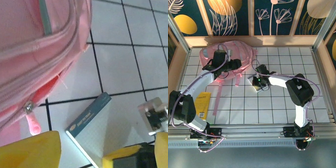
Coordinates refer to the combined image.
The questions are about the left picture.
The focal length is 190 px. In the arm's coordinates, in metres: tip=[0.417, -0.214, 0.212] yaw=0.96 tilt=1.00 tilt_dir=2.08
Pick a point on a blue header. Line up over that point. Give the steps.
Blue header: pixel (88, 115)
Spot straight below the gripper: (21, 147)
Error right in the image: about 0.089 m
Error up in the image: about 0.048 m
Image right, in the arm's axes = (cos(yaw), sin(yaw)) = (cos(0.96), sin(0.96)) = (0.574, 0.819)
Image up, in the arm's axes = (-sin(yaw), cos(yaw)) = (-0.819, 0.574)
Move = error right * image right + error up * image up = 0.089 * (0.574, 0.819) + 0.048 * (-0.819, 0.574) = (0.012, 0.100) m
Goal = tip + move = (0.417, -0.214) + (0.012, 0.100) = (0.429, -0.114) m
Distance to move = sqrt(0.012^2 + 0.100^2) = 0.101 m
Lined up before the move (within 0.02 m)? 0.101 >= 0.02, so no
